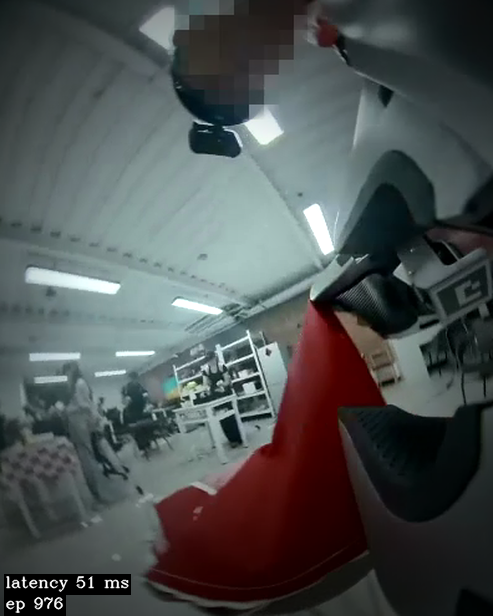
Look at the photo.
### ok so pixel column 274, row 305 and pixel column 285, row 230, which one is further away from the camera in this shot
pixel column 274, row 305

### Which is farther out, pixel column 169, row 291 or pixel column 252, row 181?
pixel column 169, row 291

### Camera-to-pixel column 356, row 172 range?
approximately 2.10 meters

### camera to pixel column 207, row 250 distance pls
approximately 2.90 meters

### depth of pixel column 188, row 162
approximately 1.60 meters

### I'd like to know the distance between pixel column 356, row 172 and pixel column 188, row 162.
approximately 2.18 meters

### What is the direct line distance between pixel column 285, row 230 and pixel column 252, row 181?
approximately 1.16 meters

